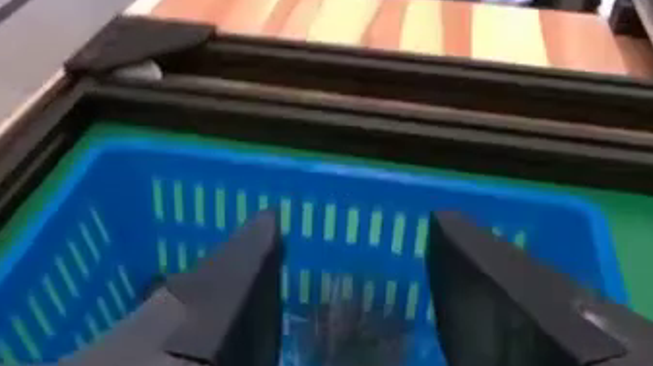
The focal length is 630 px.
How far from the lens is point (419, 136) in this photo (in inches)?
9.87

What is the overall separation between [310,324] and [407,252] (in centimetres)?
3.6

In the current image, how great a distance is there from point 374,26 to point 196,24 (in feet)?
0.308

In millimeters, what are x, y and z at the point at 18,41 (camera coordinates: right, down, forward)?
(-988, -452, 1929)

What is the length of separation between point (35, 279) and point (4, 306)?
0.49 inches

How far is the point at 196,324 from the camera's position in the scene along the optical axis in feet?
0.222

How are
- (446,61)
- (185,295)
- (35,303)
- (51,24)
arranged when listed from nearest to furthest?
1. (185,295)
2. (35,303)
3. (446,61)
4. (51,24)

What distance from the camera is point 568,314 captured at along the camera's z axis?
2.78 inches

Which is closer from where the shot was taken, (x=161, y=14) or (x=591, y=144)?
(x=591, y=144)

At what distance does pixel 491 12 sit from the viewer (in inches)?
13.64

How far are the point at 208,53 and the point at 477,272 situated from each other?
0.246 m

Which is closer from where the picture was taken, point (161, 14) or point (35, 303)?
point (35, 303)

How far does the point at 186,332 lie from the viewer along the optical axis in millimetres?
66

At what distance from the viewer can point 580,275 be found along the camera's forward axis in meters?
0.149

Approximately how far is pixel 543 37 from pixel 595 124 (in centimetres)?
6.5

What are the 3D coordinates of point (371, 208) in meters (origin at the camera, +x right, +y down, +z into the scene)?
(0.013, 0.007, 0.186)

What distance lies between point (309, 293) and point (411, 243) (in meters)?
0.036

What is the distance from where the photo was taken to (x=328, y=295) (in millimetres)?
196

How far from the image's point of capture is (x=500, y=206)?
0.172m

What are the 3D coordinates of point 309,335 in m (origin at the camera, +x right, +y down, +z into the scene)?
(-0.005, 0.044, 0.186)

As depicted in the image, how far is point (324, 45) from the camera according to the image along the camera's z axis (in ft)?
0.998

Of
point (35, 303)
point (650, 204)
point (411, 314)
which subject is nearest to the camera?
point (35, 303)
